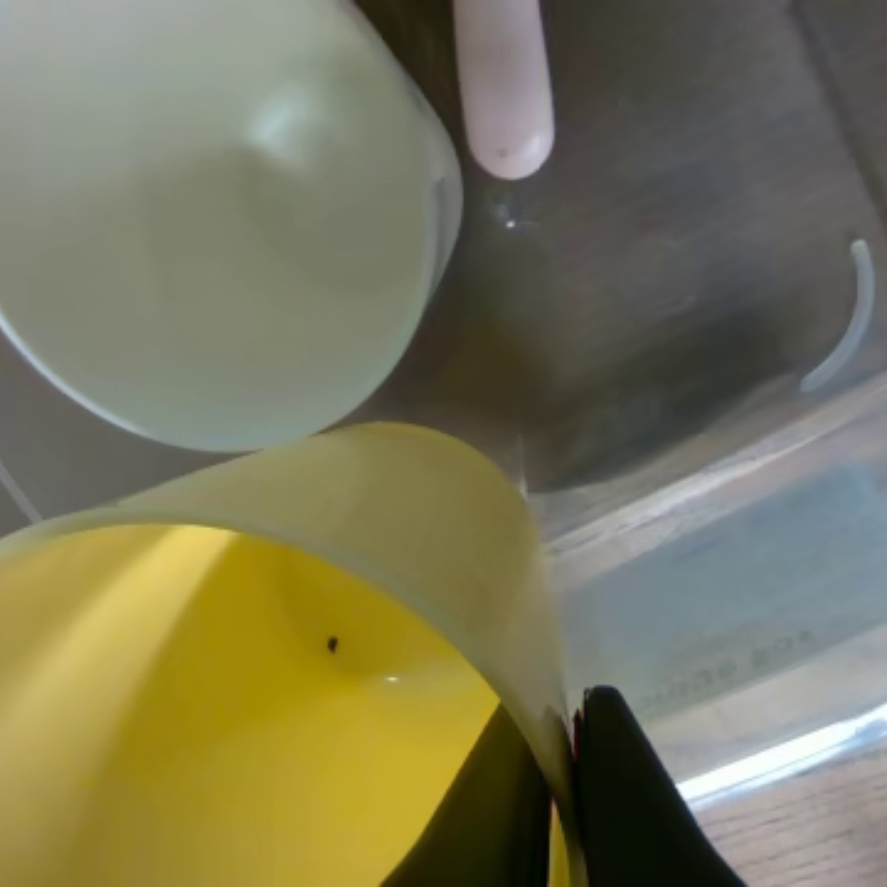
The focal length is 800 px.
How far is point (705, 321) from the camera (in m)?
0.20
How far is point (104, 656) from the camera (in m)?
0.12
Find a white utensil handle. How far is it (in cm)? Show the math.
Pixel: (503, 70)
Opposite edges: (460, 92), (549, 83)
Size in pixels = √((549 - 460)² + (92 - 83)²) = 89 px
True size ≈ 2.1 cm
Depth = focal length × true size / size in pixels = 800 × 2.1 / 89 = 18.9 cm
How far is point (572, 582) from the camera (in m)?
0.22
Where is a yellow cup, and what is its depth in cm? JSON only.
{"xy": [176, 700], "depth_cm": 13.1}
